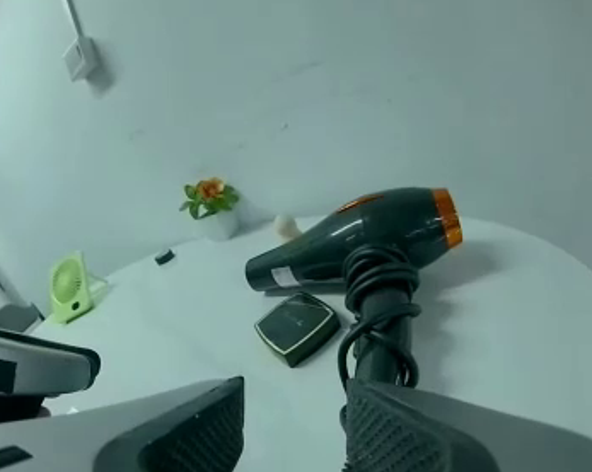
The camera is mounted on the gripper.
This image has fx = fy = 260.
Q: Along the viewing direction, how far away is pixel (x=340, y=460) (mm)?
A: 129
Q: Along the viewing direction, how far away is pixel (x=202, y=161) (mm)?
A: 567
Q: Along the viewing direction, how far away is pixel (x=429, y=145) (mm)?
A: 412
